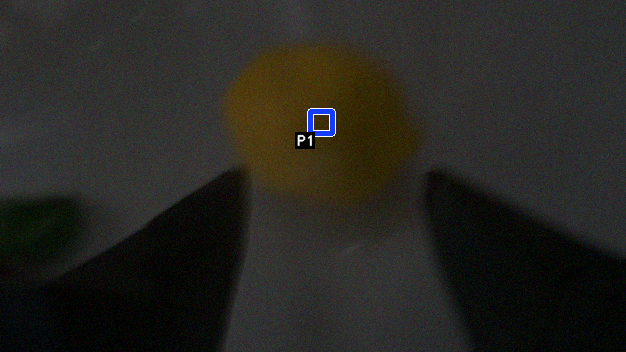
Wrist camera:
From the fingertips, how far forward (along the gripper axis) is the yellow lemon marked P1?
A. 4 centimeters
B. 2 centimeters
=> B
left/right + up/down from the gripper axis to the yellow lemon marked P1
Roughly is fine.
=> 0 centimeters left, 1 centimeter up
